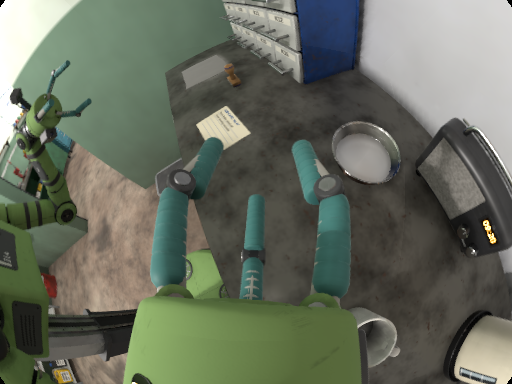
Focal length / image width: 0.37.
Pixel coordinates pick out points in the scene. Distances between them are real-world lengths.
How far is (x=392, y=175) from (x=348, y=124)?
5.61 inches

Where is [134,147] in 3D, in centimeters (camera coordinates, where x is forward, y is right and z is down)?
(118.9, -90.3, -33.1)

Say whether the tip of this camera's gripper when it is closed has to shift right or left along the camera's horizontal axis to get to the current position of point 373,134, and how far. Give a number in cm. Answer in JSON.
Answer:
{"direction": "right", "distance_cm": 26.2}

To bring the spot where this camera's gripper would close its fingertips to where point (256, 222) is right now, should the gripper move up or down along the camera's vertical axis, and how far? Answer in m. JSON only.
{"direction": "down", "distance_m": 0.033}

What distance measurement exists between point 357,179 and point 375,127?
0.478 feet

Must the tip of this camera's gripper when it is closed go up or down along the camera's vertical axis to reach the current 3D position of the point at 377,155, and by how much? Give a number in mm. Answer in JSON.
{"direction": "up", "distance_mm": 67}

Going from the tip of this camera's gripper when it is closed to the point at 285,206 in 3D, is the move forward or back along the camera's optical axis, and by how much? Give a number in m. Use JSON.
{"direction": "forward", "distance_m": 0.233}

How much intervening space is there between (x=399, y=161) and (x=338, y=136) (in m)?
0.140

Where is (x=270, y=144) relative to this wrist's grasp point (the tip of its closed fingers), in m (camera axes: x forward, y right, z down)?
(0.297, 0.033, -0.098)

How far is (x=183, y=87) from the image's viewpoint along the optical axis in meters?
0.635

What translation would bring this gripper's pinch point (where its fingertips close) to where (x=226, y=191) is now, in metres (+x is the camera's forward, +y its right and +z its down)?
(0.275, -0.064, 0.010)

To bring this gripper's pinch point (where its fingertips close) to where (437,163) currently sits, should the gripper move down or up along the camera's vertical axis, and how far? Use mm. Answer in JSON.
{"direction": "up", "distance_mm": 41}

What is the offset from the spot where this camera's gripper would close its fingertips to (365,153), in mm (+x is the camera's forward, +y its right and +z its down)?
(223, 232, -70)

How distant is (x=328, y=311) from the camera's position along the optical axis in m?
0.037

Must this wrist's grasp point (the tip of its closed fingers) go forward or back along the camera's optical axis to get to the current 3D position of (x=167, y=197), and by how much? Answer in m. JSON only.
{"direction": "back", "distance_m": 0.054}

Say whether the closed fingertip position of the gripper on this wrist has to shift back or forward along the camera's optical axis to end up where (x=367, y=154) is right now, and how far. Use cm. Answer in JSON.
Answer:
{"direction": "forward", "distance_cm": 22.1}

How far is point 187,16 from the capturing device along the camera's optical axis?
0.643 meters

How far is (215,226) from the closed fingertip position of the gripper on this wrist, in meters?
0.276

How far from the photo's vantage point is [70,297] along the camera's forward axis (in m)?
1.347

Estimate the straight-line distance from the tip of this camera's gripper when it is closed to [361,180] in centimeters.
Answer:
25.7
